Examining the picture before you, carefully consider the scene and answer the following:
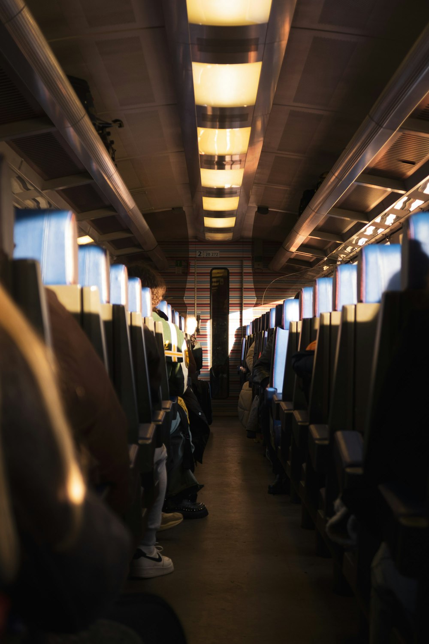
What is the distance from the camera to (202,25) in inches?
149

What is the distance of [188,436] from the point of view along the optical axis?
4.02 m

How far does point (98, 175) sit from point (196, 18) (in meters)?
2.26

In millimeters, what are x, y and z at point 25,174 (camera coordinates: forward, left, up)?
(5188, 1780, 1392)

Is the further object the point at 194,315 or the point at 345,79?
the point at 194,315

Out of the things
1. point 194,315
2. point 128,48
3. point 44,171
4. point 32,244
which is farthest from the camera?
point 194,315

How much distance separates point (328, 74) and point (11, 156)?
2.92 meters

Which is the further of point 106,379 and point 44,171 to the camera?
point 44,171

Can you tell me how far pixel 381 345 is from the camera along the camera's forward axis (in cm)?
151

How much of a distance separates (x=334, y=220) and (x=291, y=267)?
4120 mm

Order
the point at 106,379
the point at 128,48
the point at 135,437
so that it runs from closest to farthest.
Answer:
the point at 106,379
the point at 135,437
the point at 128,48

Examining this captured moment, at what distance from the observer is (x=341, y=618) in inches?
90.5

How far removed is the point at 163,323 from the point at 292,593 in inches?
89.1

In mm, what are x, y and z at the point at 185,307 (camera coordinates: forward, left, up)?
(12125, 647, 316)

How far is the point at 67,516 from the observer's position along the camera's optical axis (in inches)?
26.3

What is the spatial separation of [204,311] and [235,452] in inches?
230

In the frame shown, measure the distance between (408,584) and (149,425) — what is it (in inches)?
57.4

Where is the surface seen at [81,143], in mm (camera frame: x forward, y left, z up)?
(4746, 1144, 1536)

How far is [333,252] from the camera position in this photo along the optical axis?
8883mm

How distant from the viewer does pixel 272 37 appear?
12.9 feet

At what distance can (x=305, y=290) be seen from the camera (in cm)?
435

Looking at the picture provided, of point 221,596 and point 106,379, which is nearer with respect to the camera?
point 106,379

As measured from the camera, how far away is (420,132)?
4.38 metres
